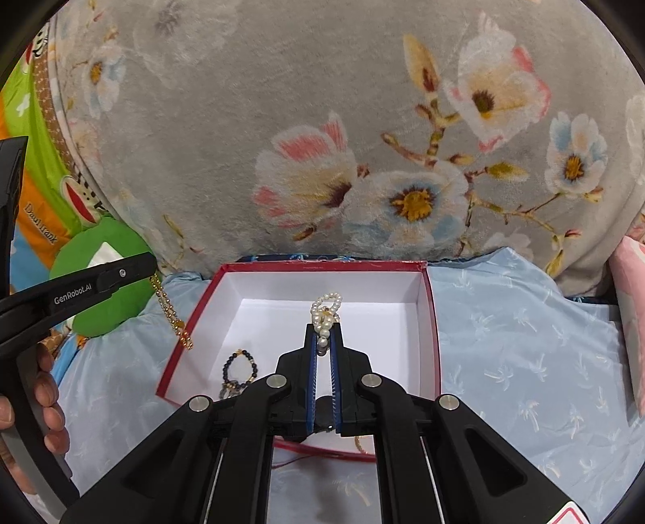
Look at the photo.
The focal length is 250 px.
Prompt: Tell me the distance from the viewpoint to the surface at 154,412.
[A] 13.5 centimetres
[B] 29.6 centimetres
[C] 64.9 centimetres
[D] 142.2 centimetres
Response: B

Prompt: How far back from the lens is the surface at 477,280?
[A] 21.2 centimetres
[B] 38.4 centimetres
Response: B

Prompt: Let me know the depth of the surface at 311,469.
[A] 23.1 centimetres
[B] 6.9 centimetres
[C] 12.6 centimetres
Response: A

